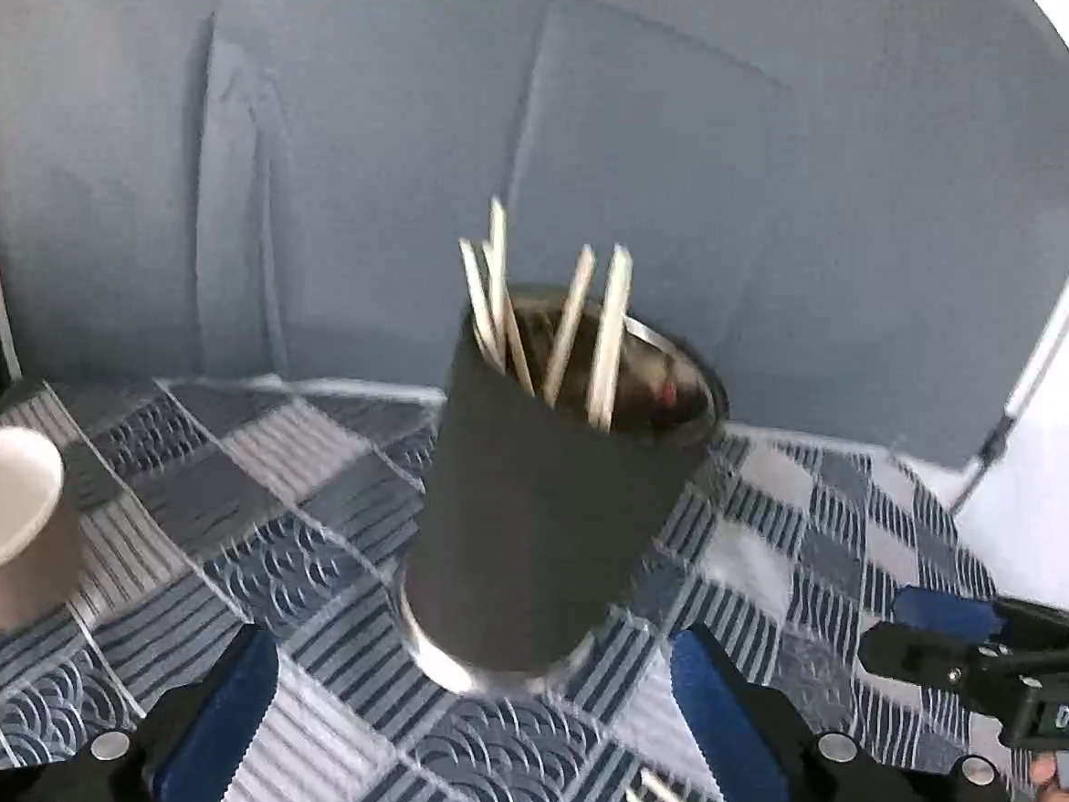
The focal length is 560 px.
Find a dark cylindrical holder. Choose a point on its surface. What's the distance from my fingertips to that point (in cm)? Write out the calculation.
Where the fingertips would meet: pixel (469, 627), depth ≈ 13.1 cm
Dark cylindrical holder: pixel (541, 514), depth ≈ 19.3 cm
Forward = object depth − fingertip depth = 19.3 − 13.1 = 6.2 cm
Right of the fingertips ≈ 2.5 cm
Down from the fingertips ≈ -2.3 cm
Straight-line distance = √(forward² + right² + down²) = √(6.2² + 2.5² + (-2.3)²) = 7.1 cm
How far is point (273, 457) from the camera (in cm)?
35.5
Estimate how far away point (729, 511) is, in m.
0.415
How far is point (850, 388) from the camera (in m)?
0.481
